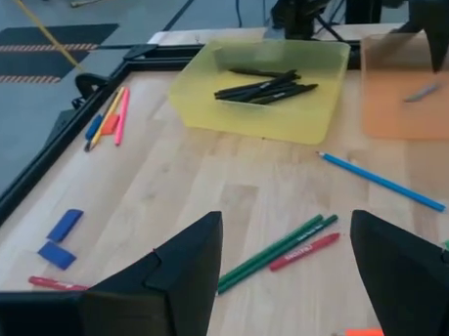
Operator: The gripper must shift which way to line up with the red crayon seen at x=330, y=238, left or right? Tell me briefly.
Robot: Right, as far as I can tell.
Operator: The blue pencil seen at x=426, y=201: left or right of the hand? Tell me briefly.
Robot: Confirmed: right.
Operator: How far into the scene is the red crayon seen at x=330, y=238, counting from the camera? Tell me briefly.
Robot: About 352 mm from the camera.
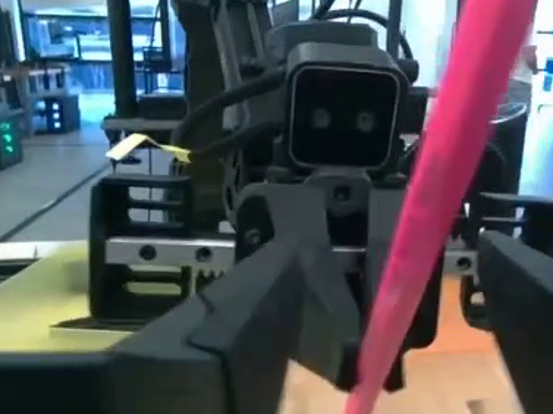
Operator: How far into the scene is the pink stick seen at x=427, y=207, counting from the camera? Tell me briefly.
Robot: About 78 mm from the camera.
